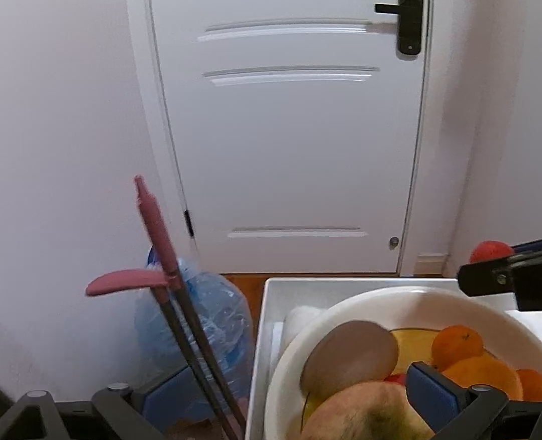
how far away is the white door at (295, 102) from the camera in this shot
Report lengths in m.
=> 1.056 m
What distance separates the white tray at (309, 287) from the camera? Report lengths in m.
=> 0.267 m
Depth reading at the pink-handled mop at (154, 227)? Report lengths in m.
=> 0.362 m
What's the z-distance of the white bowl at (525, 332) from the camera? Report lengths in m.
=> 0.212 m
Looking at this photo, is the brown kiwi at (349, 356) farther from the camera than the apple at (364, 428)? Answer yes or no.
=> yes
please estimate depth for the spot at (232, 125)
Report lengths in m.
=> 1.112 m
